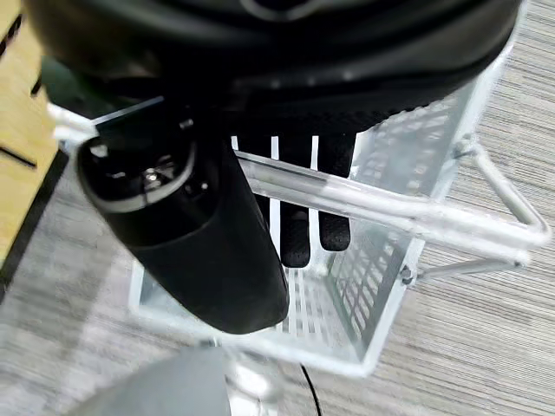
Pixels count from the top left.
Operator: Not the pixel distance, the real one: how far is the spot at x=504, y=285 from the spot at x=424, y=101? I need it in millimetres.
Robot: 782mm
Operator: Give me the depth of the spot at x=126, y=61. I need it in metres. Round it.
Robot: 0.04m
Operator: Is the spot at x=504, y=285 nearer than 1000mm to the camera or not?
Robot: yes
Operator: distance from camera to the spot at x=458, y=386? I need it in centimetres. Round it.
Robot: 57cm
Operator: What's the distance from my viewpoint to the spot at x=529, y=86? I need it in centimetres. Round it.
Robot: 75cm
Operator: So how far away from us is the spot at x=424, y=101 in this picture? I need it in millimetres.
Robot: 59mm
